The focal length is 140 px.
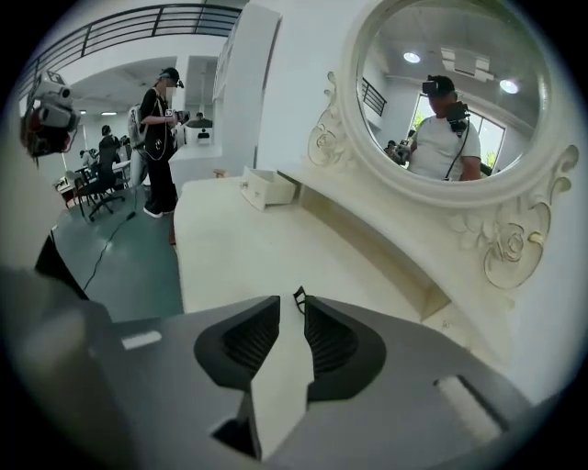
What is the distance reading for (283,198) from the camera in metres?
0.38

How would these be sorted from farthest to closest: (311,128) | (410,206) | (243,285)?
(311,128), (410,206), (243,285)

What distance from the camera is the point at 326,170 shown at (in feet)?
1.37

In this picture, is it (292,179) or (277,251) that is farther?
(292,179)

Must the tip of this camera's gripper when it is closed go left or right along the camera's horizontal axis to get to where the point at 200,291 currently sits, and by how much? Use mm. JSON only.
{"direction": "left", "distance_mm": 133}

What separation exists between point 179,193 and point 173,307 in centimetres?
84.6

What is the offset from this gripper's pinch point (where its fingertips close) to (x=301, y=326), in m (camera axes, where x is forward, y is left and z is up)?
(0.061, -0.019, -0.075)

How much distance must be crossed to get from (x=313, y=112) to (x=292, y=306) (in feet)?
2.10

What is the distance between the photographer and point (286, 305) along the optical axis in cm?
18.9

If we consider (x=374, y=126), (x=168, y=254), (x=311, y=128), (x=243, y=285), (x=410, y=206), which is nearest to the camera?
(x=243, y=285)

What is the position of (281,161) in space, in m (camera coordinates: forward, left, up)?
(0.740, 0.064, 0.406)

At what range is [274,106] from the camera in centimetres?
67.5

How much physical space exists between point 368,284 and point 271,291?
18.2cm

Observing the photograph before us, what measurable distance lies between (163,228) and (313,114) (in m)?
1.84

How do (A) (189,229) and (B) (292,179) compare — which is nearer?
(A) (189,229)

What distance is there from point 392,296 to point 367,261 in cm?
9.3

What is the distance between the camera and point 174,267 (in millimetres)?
974

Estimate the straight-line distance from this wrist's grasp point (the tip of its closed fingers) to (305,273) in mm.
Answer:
137

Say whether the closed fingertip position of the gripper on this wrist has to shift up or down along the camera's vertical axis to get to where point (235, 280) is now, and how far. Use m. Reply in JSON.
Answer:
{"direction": "down", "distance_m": 0.024}

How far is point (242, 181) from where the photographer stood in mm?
397

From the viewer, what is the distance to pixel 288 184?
1.228 ft

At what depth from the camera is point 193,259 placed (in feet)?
0.72

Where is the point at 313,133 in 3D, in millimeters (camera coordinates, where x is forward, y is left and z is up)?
(417, -72, 340)

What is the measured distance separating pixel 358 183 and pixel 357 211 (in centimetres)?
10.2

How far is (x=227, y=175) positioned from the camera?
2.682 ft

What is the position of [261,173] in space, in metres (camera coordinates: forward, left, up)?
(0.450, 0.108, 0.200)

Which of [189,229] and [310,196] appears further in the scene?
[310,196]
